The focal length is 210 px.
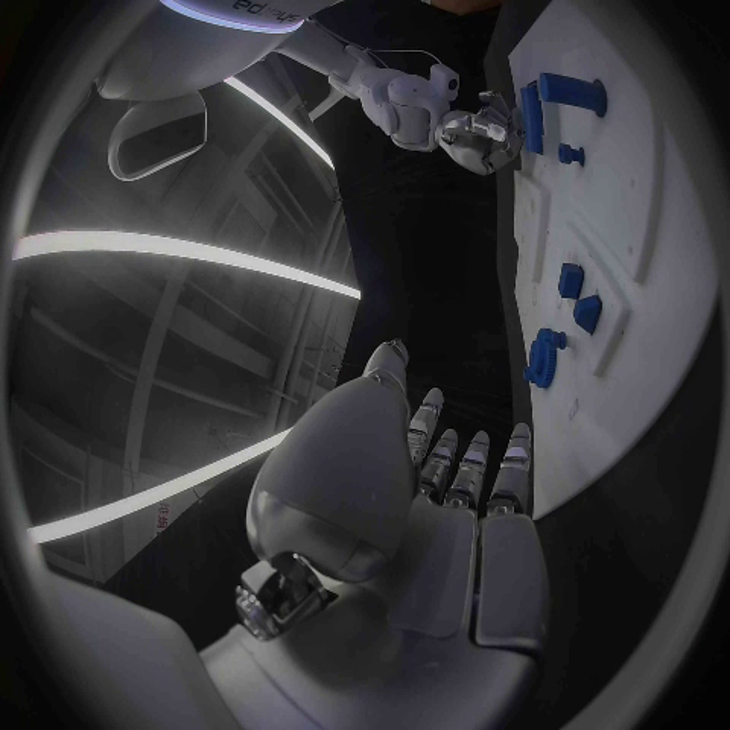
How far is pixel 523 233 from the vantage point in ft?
0.800

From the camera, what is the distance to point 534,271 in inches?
8.45

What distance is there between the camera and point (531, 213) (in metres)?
0.200

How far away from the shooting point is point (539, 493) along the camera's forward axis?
171 millimetres

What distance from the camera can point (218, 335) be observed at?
1633 mm

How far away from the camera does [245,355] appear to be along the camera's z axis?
6.208 ft

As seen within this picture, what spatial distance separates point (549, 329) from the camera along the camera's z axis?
191mm
